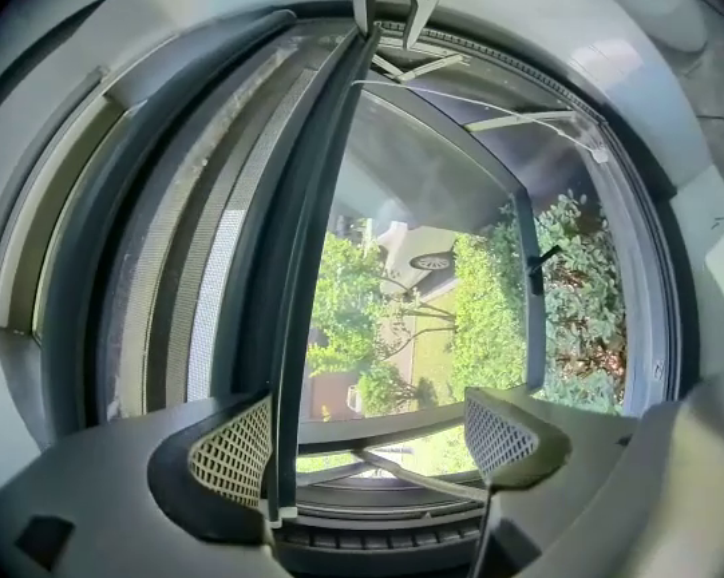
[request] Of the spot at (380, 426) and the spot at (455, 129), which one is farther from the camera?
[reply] spot at (455, 129)
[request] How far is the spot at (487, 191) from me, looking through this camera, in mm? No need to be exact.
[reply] 466
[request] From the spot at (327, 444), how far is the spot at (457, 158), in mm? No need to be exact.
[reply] 609
